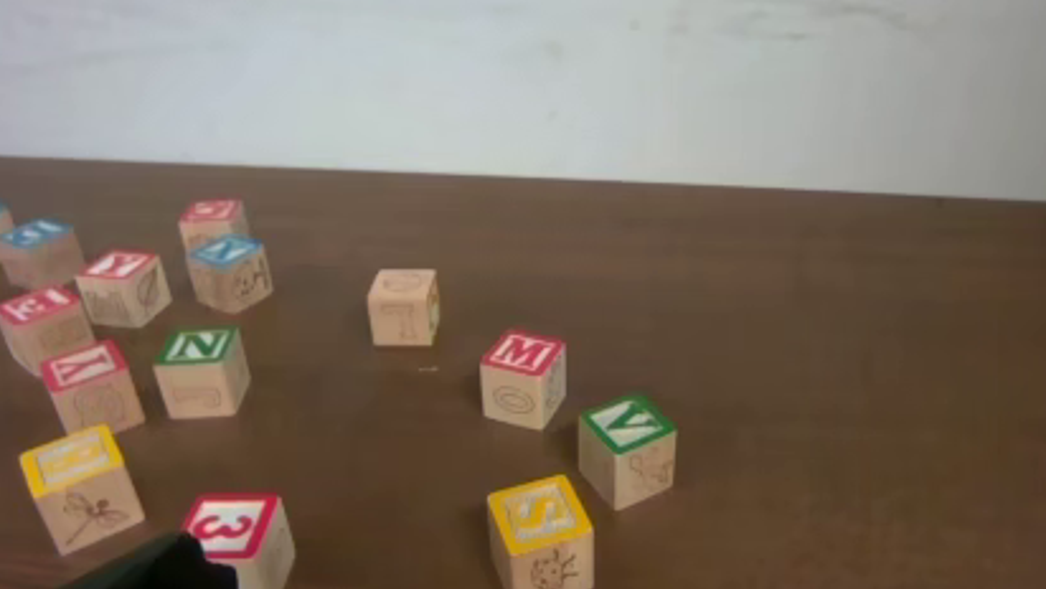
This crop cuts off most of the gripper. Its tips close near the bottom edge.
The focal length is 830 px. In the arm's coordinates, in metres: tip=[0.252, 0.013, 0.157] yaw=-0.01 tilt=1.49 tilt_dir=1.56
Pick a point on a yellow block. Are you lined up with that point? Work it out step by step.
Yellow block: at (77, 458)
Going straight down, the gripper lands: below the picture
Gap right in the picture ~ -0.204 m
Gap up in the picture ~ 0.170 m
Picture right, in the arm's axes = (cos(yaw), sin(yaw)) = (cos(-0.01), sin(-0.01)) = (1.000, -0.010)
Picture up, in the arm's axes = (-sin(yaw), cos(yaw)) = (0.010, 1.000)
Move = gap right * picture right + gap up * picture up = -0.204 * (1.000, -0.010) + 0.170 * (0.010, 1.000) = (-0.202, 0.172) m
New position = tip + move = (0.252, 0.013) + (-0.202, 0.172) = (0.050, 0.185) m
Distance to move = sqrt((-0.202)**2 + 0.172**2) = 0.265 m
Lined up (within 0.02 m)? 0.265 >= 0.02, so no
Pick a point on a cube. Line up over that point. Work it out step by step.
Cube: at (234, 524)
Going straight down, the gripper lands: below the picture
Gap right in the picture ~ -0.131 m
Gap up in the picture ~ 0.139 m
Picture right, in the arm's axes = (cos(yaw), sin(yaw)) = (cos(-0.01), sin(-0.01)) = (1.000, -0.010)
Picture up, in the arm's axes = (-sin(yaw), cos(yaw)) = (0.010, 1.000)
Move = gap right * picture right + gap up * picture up = -0.131 * (1.000, -0.010) + 0.139 * (0.010, 1.000) = (-0.130, 0.140) m
New position = tip + move = (0.252, 0.013) + (-0.130, 0.140) = (0.122, 0.153) m
Distance to move = sqrt((-0.130)**2 + 0.140**2) = 0.191 m
Lined up before moving (within 0.02 m)? 0.191 >= 0.02, so no
